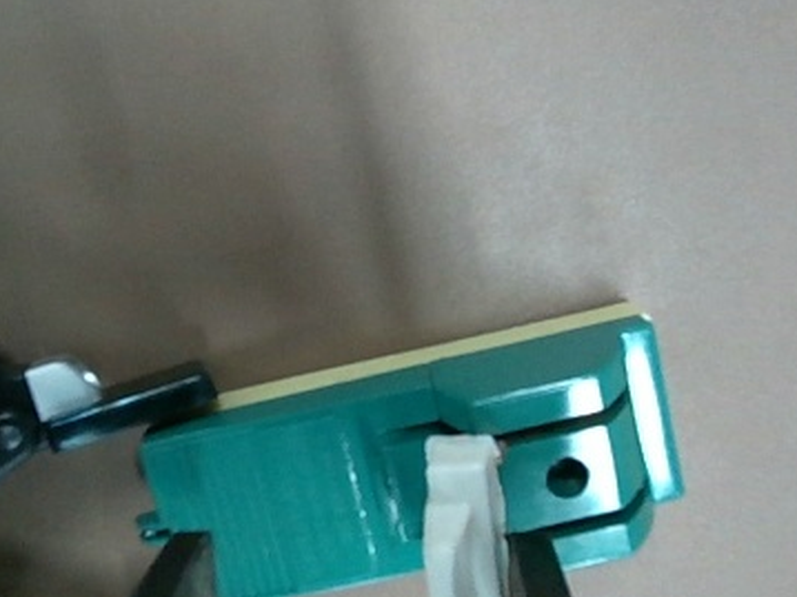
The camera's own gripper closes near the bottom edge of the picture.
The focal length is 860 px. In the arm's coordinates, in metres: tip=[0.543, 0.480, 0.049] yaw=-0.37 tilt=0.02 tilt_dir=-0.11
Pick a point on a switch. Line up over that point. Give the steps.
Switch: pixel (296, 489)
Spot straight below the gripper: (357, 532)
Gap right in the picture ≈ -0.013 m
Gap up in the picture ≈ 0.010 m
Picture right, in the arm's axes = (cos(yaw), sin(yaw)) = (cos(-0.37), sin(-0.37)) = (0.932, -0.362)
Picture up, in the arm's axes = (-sin(yaw), cos(yaw)) = (0.362, 0.932)
Move = gap right × picture right + gap up × picture up = -0.013 × (0.932, -0.362) + 0.010 × (0.362, 0.932) = (-0.008, 0.014) m
Target = tip + move = (0.543, 0.480) + (-0.008, 0.014) = (0.535, 0.494) m
Distance to move = √((-0.008)² + 0.014²) = 0.016 m
Lined up to begin with (within 0.02 m)? 0.016 < 0.02, so yes
